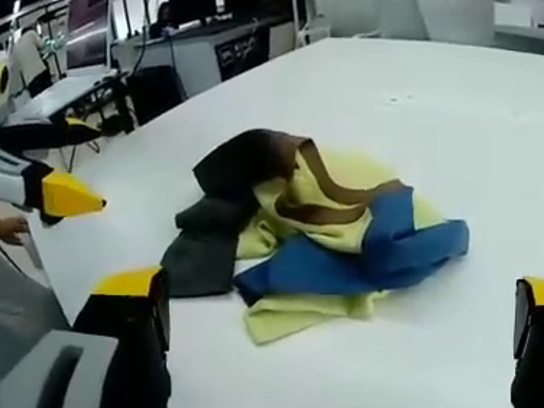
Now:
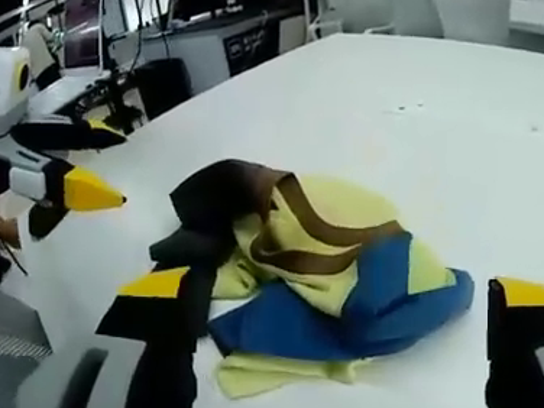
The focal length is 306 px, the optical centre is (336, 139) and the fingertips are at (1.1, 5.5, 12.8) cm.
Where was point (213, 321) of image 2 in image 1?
[239, 276]
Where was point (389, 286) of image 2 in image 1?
[398, 225]
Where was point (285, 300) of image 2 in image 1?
[307, 248]
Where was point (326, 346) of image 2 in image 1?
[348, 279]
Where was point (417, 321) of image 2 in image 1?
[424, 255]
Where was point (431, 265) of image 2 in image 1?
[432, 211]
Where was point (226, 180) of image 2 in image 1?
[254, 146]
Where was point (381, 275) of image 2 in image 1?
[390, 218]
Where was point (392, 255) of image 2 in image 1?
[398, 203]
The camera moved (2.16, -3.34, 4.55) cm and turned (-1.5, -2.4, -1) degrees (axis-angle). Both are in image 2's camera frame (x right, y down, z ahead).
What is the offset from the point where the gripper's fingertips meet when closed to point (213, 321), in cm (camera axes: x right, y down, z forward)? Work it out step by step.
Same point in image 1: (239, 276)
Lens distortion: too large to triangulate
Depth by eye ≈ 19.2 cm
Right of the camera ≈ -9.5 cm
Down from the camera ≈ 14.1 cm
Offset = (right, down, depth) − fingertips = (-9.5, 14.1, 19.2) − (1.1, 5.5, 12.8) = (-10.6, 8.6, 6.4) cm
Is that point where the fingertips would close? no
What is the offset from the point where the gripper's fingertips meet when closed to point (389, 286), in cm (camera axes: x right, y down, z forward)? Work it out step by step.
Same point in image 1: (398, 225)
Lens distortion: too large to triangulate
Depth by eye ≈ 16.4 cm
Right of the camera ≈ 3.1 cm
Down from the camera ≈ 8.7 cm
Offset = (right, down, depth) − fingertips = (3.1, 8.7, 16.4) − (1.1, 5.5, 12.8) = (2.0, 3.2, 3.6) cm
Is that point where the fingertips would close? no
